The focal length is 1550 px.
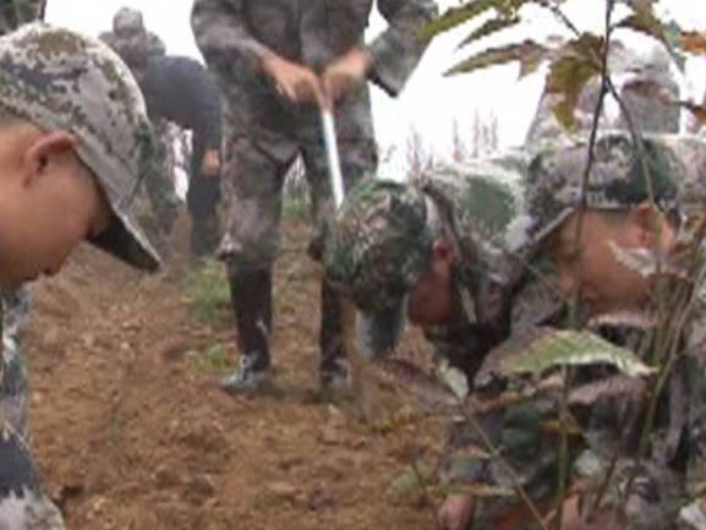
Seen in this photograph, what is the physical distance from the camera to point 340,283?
11.6ft

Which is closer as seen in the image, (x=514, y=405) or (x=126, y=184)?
(x=126, y=184)

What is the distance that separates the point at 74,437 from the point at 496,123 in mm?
12106

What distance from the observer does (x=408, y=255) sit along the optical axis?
137 inches

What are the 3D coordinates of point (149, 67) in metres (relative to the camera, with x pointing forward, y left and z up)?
(10.96, 1.45, 1.41)

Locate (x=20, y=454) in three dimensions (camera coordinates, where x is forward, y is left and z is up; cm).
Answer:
(181, 40, -23)

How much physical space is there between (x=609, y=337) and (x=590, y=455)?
1.16 ft

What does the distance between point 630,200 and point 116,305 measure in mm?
6389

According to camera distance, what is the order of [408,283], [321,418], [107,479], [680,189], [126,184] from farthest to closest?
1. [321,418]
2. [107,479]
3. [408,283]
4. [680,189]
5. [126,184]

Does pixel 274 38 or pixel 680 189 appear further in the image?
pixel 274 38

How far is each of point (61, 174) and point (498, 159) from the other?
2.32m

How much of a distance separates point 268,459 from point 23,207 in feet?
8.79

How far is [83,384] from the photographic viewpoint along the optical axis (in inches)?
237

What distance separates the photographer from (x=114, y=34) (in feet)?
39.1

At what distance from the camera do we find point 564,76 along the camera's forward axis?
1784 millimetres

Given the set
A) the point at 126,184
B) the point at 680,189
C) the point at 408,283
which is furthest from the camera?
the point at 408,283

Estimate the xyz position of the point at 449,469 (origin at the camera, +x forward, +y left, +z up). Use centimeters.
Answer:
(331, -20, -44)

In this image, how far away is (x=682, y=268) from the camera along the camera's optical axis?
6.19 feet

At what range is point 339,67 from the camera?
534 cm

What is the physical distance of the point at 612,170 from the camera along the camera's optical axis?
2.75 m

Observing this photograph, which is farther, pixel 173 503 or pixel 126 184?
pixel 173 503

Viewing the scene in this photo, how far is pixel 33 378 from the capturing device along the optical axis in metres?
6.01

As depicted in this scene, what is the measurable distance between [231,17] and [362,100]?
1.86 feet
